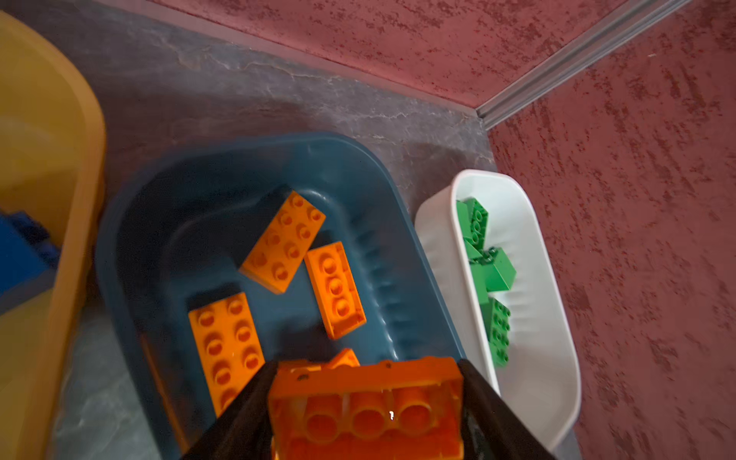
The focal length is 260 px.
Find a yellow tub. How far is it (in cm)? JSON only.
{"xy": [70, 157], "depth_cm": 14.0}
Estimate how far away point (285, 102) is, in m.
0.236
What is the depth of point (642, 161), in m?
0.354
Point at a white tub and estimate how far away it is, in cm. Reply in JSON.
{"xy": [538, 384], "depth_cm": 29.9}
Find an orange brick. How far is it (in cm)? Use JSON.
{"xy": [272, 262], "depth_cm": 17.4}
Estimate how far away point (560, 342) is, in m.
0.298
